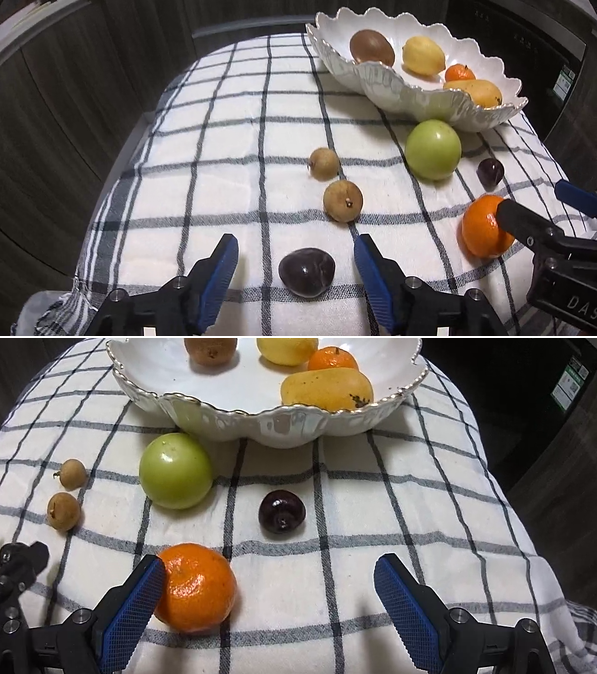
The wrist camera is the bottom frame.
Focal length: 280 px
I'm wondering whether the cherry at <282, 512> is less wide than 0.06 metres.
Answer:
Yes.
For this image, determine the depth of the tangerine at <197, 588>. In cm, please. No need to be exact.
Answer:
Depth: 11 centimetres.
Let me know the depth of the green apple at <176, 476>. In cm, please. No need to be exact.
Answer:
Somewhere near 15 centimetres.
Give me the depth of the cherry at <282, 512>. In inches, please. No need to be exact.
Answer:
6 inches or so.
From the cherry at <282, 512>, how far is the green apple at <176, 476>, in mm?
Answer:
My estimate is 64 millimetres.
